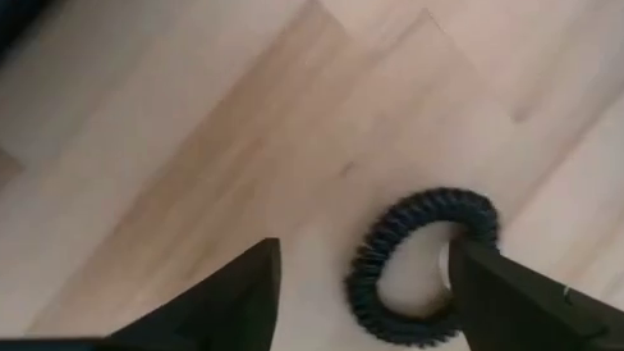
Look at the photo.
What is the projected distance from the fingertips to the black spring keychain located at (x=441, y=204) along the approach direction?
The fingertips would draw level with the black spring keychain located at (x=441, y=204) after a forward move of 7 mm.

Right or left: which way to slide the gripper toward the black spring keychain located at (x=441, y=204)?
In the photo, the black spring keychain located at (x=441, y=204) is found to the right of the gripper.

